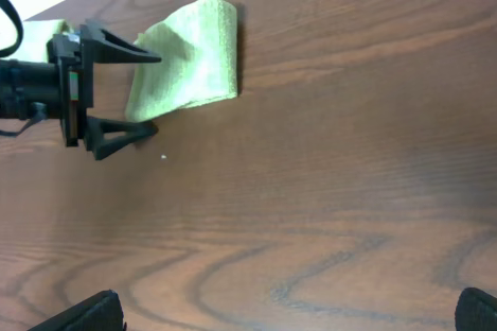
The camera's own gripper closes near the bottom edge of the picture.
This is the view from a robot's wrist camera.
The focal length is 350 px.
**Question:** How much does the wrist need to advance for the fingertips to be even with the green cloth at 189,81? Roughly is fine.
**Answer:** 36 centimetres

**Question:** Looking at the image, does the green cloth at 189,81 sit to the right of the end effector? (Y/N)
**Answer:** N

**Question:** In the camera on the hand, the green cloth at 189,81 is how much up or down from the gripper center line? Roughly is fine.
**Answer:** 2 centimetres up

